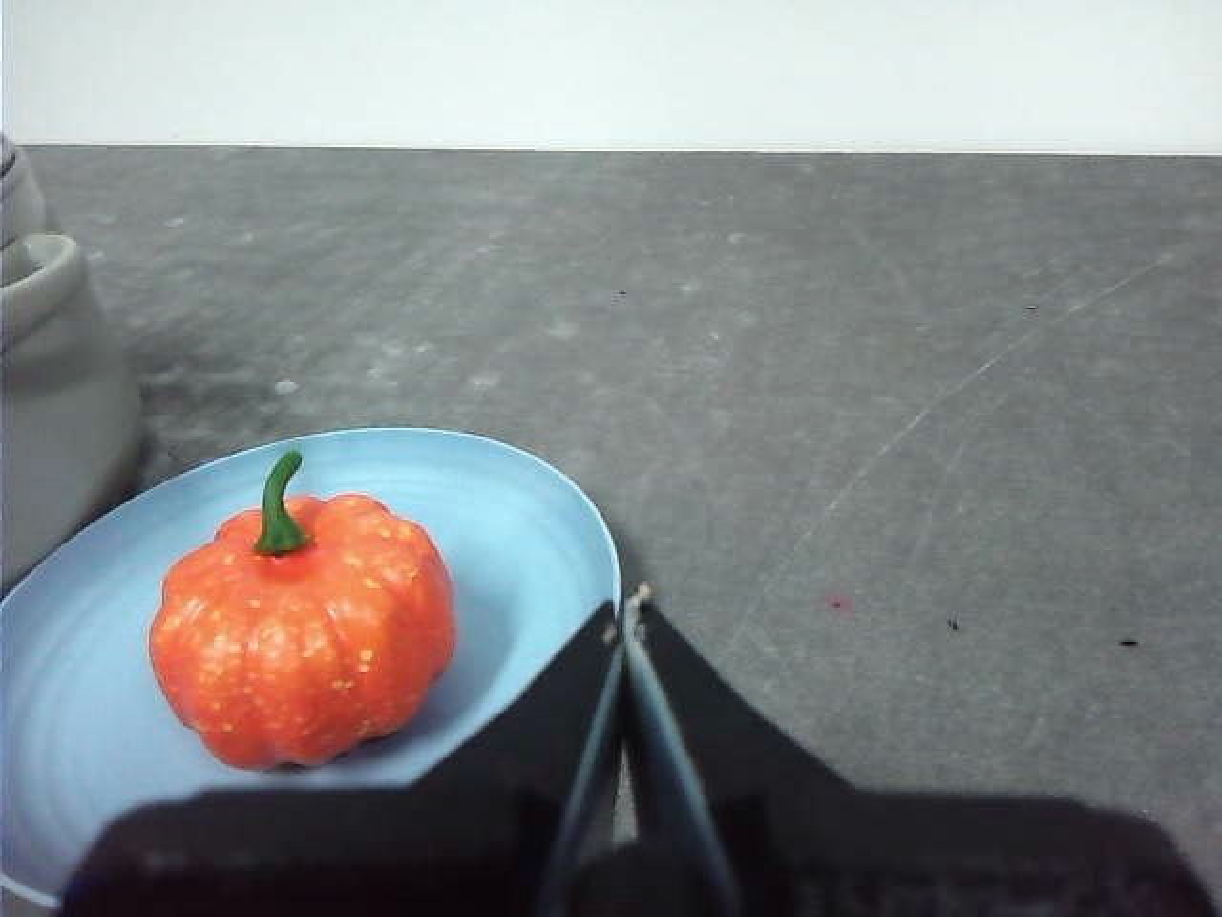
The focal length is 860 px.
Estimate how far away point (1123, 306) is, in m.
0.457
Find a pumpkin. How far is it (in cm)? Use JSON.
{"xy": [304, 623], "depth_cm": 22.4}
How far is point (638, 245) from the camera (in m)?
0.568
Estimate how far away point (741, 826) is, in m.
0.064
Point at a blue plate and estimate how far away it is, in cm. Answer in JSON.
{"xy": [516, 533], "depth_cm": 32.4}
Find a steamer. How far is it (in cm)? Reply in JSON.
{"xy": [60, 404], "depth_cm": 29.0}
